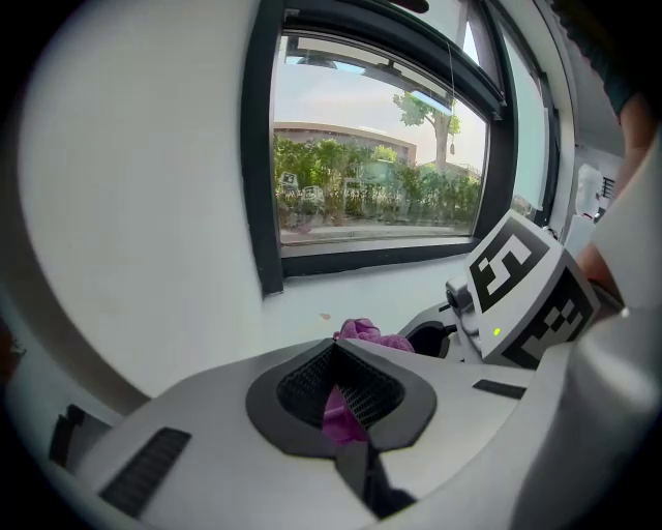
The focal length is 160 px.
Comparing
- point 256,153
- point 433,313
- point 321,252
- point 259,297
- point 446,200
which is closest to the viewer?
point 433,313

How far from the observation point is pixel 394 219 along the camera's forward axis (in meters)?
0.491

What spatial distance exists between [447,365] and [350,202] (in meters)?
0.430

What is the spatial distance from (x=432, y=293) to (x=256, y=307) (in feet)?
1.208

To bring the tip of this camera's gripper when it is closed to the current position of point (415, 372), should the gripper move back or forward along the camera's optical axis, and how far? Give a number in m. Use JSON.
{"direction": "back", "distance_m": 0.051}

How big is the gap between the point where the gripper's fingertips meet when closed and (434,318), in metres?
0.103

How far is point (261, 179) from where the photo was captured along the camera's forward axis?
0.690 ft

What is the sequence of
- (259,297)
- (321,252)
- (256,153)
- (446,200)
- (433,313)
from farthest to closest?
1. (446,200)
2. (321,252)
3. (259,297)
4. (256,153)
5. (433,313)

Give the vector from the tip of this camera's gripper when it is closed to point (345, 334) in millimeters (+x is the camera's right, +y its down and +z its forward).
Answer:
(6, 24, 46)

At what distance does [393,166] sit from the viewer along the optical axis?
411 mm

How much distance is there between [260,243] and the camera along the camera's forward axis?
0.835 ft

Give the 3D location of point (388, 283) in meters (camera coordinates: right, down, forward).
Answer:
(0.131, 0.050, 0.354)

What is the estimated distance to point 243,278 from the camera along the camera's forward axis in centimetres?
19.8

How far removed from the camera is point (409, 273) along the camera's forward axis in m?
0.392

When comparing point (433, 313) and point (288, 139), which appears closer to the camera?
point (433, 313)

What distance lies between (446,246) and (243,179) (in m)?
0.604

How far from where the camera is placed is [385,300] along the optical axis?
0.302 meters

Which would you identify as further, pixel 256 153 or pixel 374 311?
pixel 374 311

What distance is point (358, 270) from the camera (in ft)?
1.301

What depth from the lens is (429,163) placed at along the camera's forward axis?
0.432 m

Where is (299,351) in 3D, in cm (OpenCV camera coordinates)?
(-1.9, 5.3, 8.3)

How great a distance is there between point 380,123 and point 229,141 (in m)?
0.406

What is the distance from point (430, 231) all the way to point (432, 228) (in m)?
0.017

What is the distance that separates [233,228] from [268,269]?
0.396ft

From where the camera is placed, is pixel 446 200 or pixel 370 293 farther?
pixel 446 200

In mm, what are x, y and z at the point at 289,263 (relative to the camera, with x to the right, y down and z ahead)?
(-97, 3, 339)

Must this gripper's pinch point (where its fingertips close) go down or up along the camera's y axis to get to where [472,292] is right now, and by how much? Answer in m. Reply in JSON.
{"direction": "up", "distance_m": 0.032}
